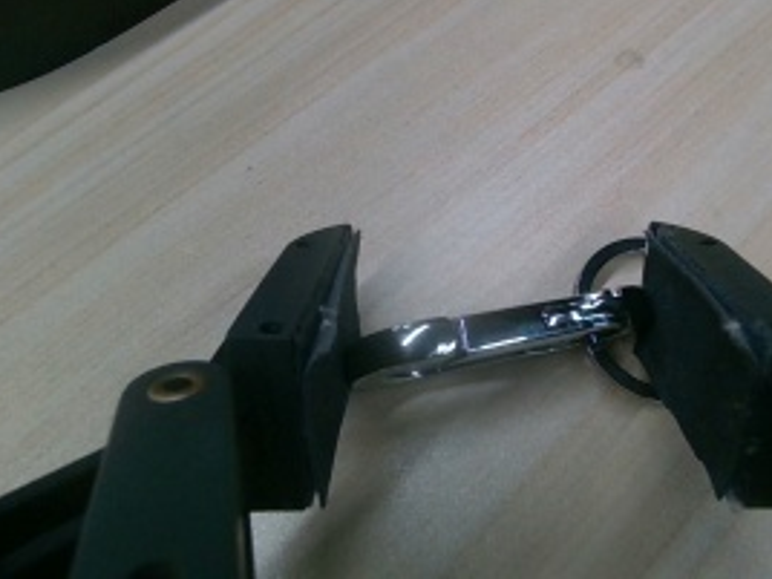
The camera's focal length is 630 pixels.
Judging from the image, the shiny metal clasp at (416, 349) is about 40 millimeters long.
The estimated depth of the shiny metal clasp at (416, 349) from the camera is 82 millimeters.
